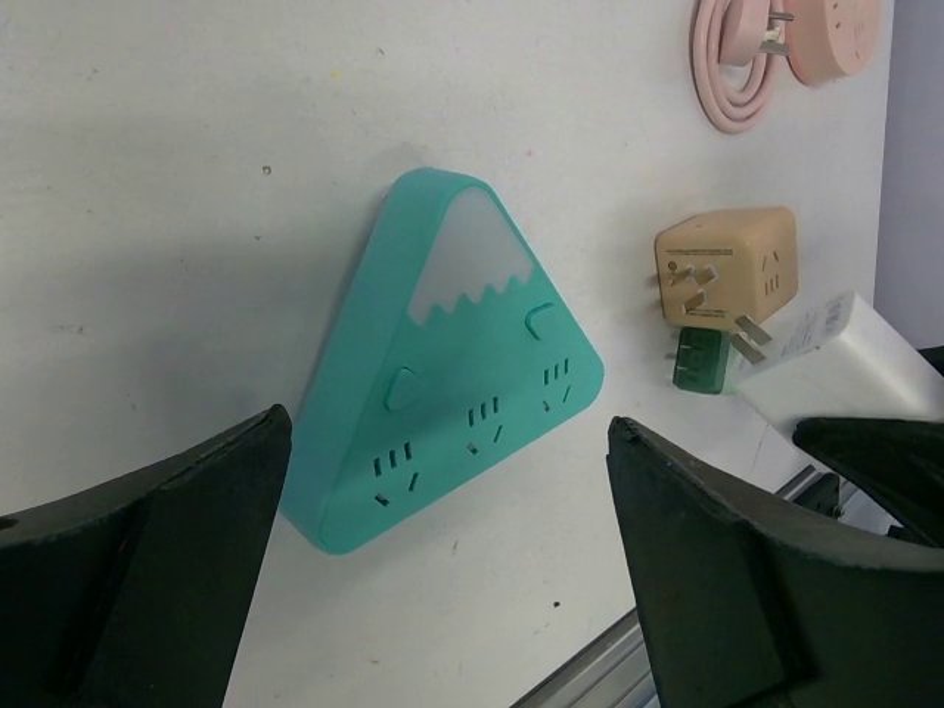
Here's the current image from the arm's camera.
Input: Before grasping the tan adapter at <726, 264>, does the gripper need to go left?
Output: no
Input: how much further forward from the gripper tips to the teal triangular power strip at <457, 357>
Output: approx. 4.7 centimeters
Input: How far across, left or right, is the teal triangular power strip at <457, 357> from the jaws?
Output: right by 0.1 centimeters
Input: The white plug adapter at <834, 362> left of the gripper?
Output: no
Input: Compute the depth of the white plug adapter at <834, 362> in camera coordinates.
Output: approx. 20.5 centimeters
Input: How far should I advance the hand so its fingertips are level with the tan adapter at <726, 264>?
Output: approx. 15.2 centimeters
